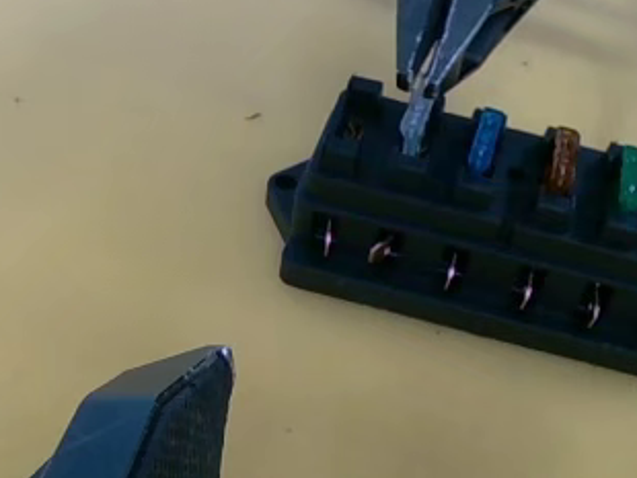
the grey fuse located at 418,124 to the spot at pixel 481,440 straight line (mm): 69
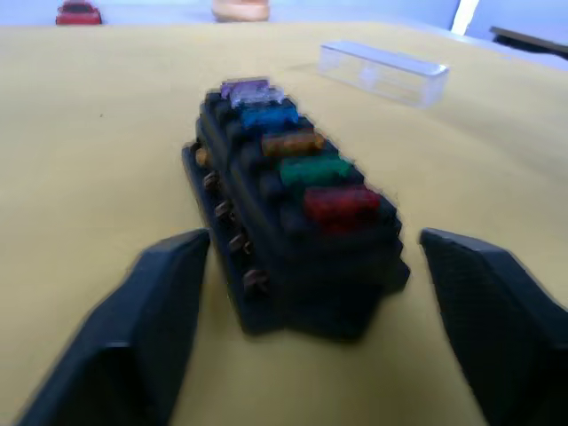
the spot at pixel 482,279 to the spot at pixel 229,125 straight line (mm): 93
